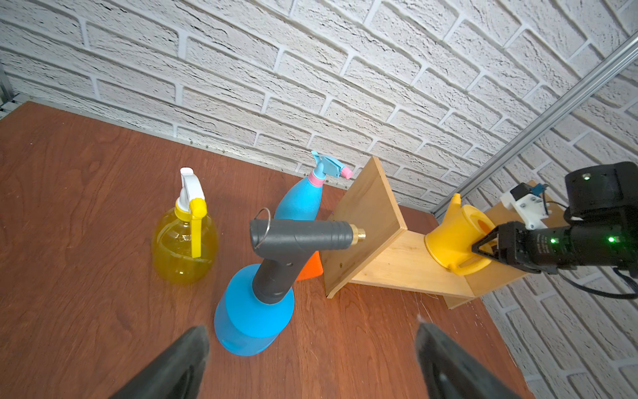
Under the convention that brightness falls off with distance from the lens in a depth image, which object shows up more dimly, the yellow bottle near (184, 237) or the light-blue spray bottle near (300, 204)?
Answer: The light-blue spray bottle.
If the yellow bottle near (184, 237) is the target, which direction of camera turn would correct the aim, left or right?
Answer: Left.
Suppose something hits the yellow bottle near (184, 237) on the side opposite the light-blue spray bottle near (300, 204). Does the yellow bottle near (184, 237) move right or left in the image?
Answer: Right.
